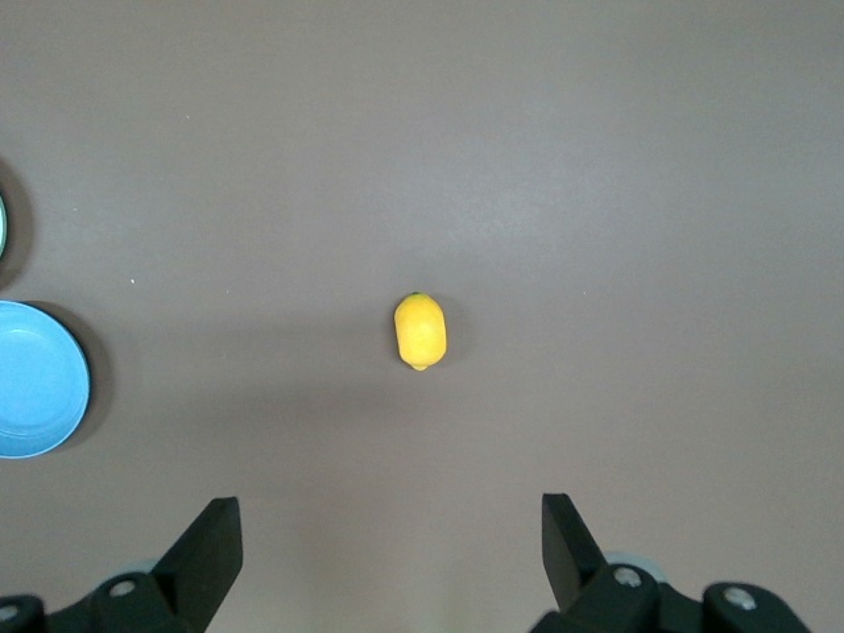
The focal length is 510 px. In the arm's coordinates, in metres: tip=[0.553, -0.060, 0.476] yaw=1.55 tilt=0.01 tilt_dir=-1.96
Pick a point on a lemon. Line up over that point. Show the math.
Lemon: at (420, 319)
Going straight down, the gripper lands at: (416, 330)
Gap right in the image: about 0.004 m
Gap up in the image: about 0.012 m
Image right, in the arm's axes = (cos(yaw), sin(yaw)) = (cos(1.55), sin(1.55)) = (0.021, 1.000)
Image up, in the arm's axes = (-sin(yaw), cos(yaw)) = (-1.000, 0.021)
Move = gap right * image right + gap up * image up = 0.004 * (0.021, 1.000) + 0.012 * (-1.000, 0.021) = (-0.012, 0.004) m
Target = tip + move = (0.553, -0.060) + (-0.012, 0.004) = (0.541, -0.056) m
Distance to move = sqrt((-0.012)^2 + 0.004^2) = 0.013 m
Lined up before the move (within 0.02 m)? 0.013 < 0.02, so yes
